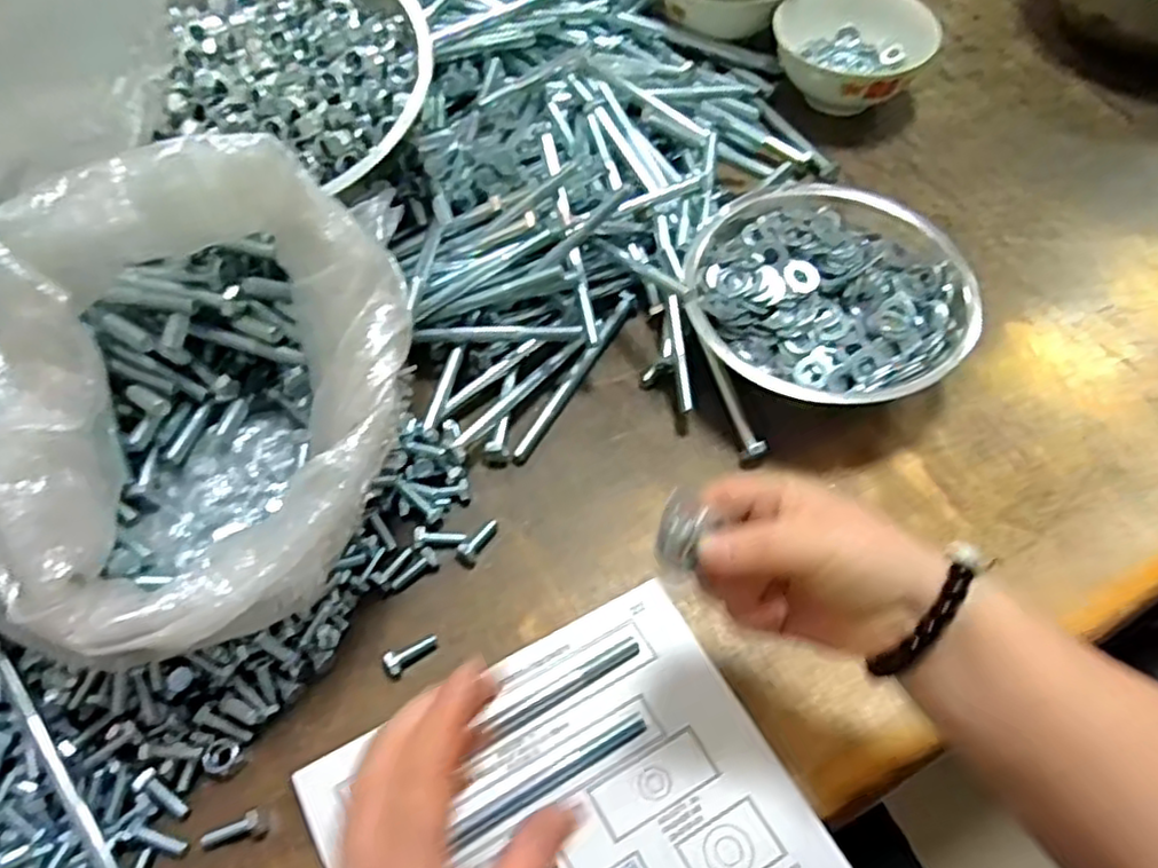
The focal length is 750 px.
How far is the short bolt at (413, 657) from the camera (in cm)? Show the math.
Edges: (386, 674), (436, 635)
Physical size ≈ 3.6 cm
Apparent size = √((436 − 386)² + (674 − 635)²) = 63 px
Depth = focal length × physical size ÷ apparent size = 750 × 3.6 ÷ 63 = 42.9 cm
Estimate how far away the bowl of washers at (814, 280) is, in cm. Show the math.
Edges: (686, 297), (981, 297)
Physical size ≈ 20.0 cm
Apparent size = 981 − 686 = 295 px
Depth = focal length × physical size ÷ apparent size = 750 × 20.0 ÷ 295 = 50.8 cm
